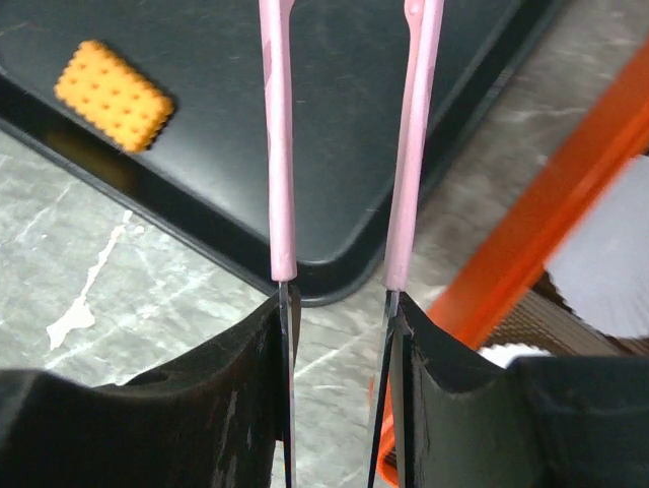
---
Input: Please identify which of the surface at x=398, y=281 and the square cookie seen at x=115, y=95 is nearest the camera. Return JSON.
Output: {"estimate": "surface at x=398, y=281"}
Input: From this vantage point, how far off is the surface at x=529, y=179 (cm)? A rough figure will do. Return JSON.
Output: {"estimate_cm": 22}
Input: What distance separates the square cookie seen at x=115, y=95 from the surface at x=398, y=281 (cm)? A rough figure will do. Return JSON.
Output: {"estimate_cm": 18}
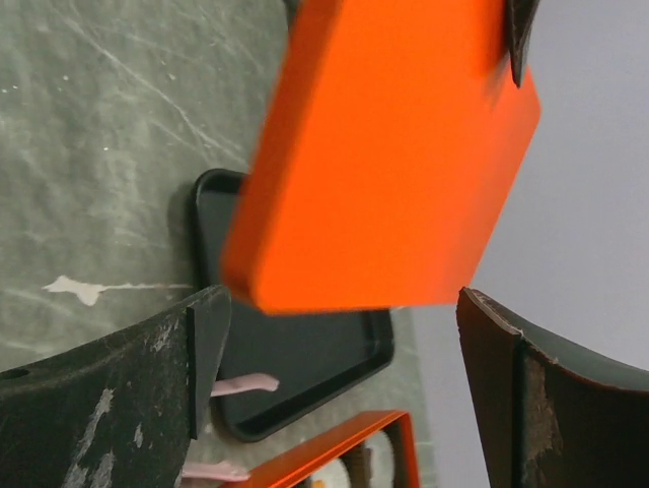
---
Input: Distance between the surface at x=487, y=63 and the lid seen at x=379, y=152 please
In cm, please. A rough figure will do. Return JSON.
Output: {"estimate_cm": 12}
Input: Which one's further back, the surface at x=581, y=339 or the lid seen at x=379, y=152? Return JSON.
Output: {"estimate": "surface at x=581, y=339"}
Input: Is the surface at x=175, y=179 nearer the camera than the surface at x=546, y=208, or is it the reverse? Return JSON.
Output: {"estimate": "surface at x=175, y=179"}
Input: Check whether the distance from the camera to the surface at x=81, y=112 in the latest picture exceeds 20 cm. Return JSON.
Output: {"estimate": true}
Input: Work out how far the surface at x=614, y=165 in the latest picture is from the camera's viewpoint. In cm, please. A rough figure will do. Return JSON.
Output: {"estimate_cm": 63}
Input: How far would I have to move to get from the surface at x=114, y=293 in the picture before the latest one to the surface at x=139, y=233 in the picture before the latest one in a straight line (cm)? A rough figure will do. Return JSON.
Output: {"estimate_cm": 4}
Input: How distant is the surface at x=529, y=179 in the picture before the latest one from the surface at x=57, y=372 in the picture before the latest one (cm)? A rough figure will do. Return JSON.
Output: {"estimate_cm": 29}
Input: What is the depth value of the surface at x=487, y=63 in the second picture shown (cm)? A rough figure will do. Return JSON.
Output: {"estimate_cm": 26}
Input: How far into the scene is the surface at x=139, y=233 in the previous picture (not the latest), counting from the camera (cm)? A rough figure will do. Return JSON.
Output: {"estimate_cm": 24}
